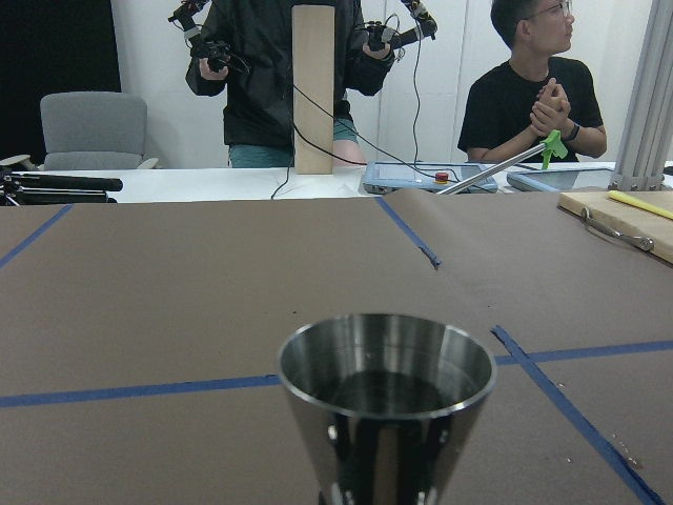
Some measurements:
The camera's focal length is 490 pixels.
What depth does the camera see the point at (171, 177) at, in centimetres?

122.0 cm

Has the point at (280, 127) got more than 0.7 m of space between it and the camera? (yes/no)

yes

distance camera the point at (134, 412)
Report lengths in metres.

0.270 m

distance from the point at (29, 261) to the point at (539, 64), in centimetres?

159.9 cm

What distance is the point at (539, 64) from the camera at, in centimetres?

158.5 cm

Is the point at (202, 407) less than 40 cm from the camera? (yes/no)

yes

